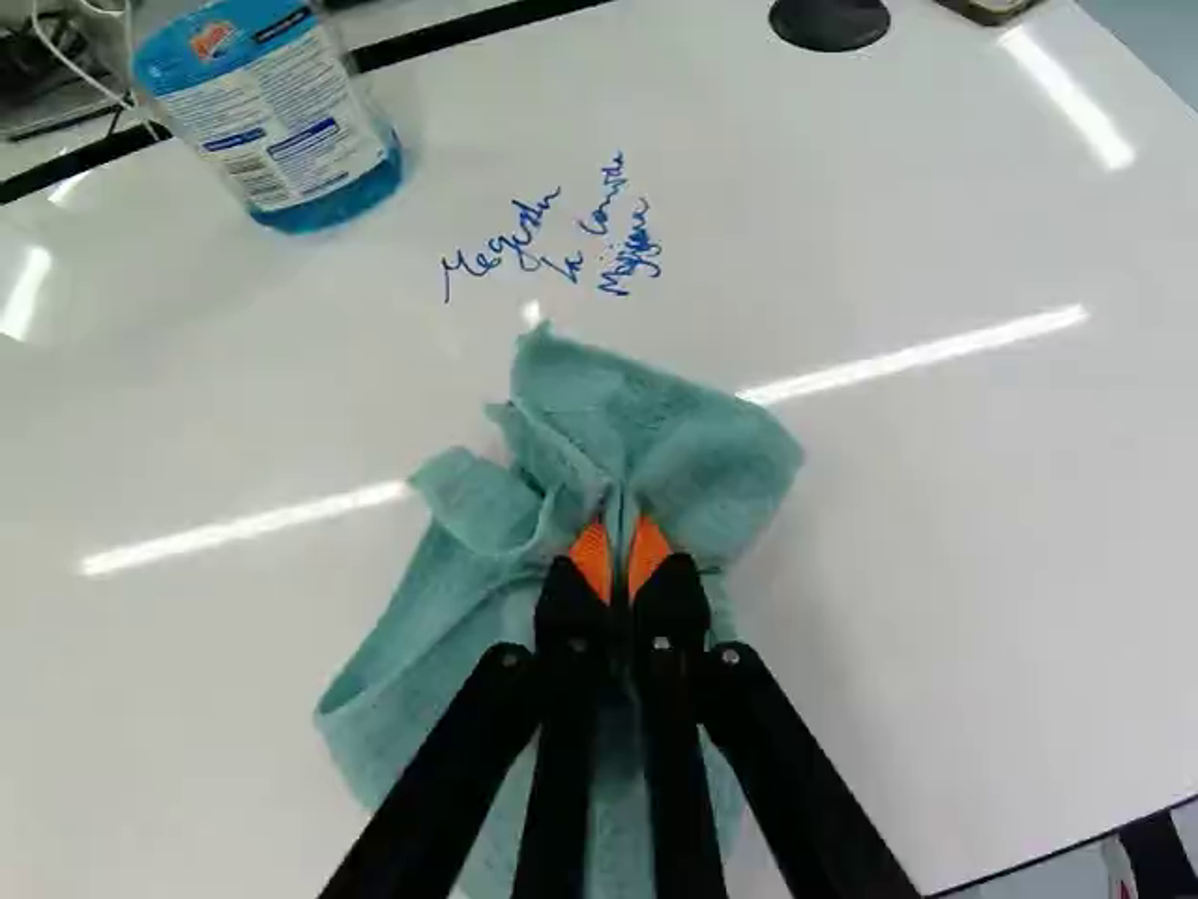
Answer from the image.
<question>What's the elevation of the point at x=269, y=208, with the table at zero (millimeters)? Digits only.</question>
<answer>25</answer>
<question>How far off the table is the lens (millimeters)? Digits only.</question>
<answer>216</answer>
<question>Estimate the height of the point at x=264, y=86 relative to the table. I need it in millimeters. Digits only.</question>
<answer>83</answer>
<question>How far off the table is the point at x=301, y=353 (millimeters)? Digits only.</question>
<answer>0</answer>
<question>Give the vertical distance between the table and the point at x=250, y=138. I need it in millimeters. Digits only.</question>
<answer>65</answer>
